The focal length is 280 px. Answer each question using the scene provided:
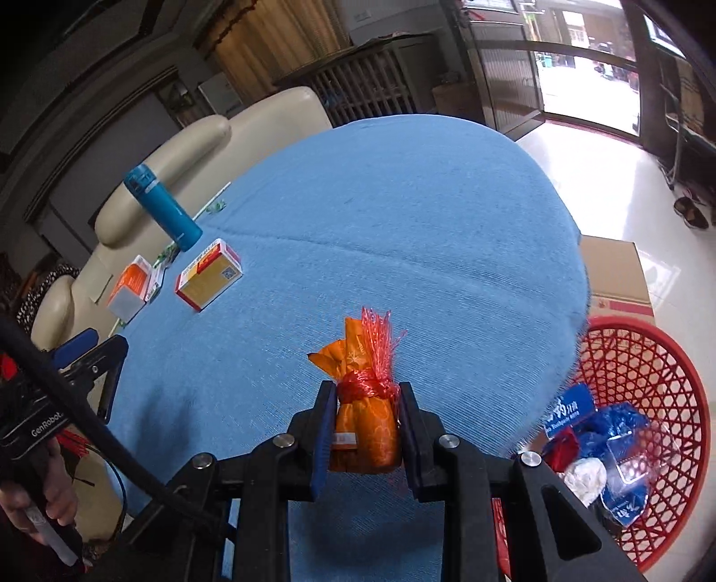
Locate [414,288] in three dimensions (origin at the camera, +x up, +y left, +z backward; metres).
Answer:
(0.020, -0.039, -0.204)

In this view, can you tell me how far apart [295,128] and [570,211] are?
1190mm

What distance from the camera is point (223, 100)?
2886 millimetres

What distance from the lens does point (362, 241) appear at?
26.2 cm

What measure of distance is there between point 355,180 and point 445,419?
0.33 metres

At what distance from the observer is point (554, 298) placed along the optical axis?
15.6 centimetres

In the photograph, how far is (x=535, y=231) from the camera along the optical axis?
192mm

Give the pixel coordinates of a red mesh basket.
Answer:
(649, 358)

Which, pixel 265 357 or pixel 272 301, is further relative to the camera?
pixel 272 301

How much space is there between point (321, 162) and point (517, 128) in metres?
1.70

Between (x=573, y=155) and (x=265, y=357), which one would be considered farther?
(x=573, y=155)

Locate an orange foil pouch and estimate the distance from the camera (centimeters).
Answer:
[365, 425], 9.2 centimeters

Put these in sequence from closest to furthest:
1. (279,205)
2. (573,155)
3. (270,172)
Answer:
(279,205) → (270,172) → (573,155)

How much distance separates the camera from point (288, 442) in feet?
0.24

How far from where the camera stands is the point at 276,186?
46.9cm

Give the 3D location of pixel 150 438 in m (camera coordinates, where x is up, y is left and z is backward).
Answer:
(-0.143, 0.246, -0.224)

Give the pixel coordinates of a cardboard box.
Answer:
[615,278]

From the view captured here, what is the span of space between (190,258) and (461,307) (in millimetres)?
503

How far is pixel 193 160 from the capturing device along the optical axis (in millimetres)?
592

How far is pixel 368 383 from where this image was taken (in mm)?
105
